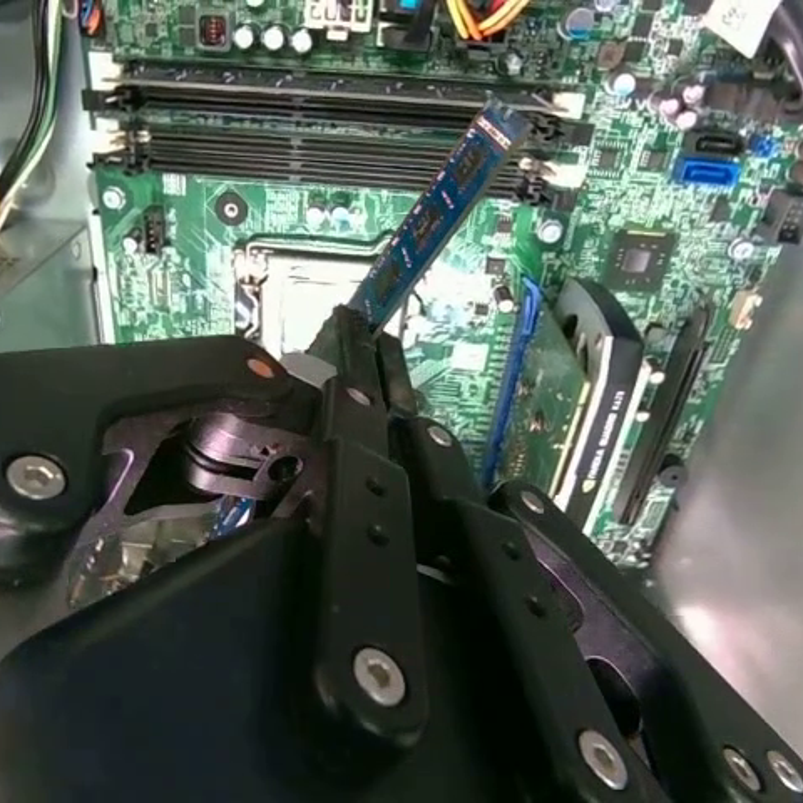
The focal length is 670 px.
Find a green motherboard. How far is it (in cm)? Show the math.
Location: (251, 201)
Edge pixels: (100, 37), (749, 324)
Span in pixels = √((749 - 100)² + (324 - 37)²) = 710 px
True span ≈ 24.7 cm
Distance = focal length · true span / span in pixels = 670 · 24.7 / 710 = 23.3 cm
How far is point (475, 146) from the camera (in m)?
0.155
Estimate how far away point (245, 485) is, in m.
0.118
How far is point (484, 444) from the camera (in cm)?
28.4
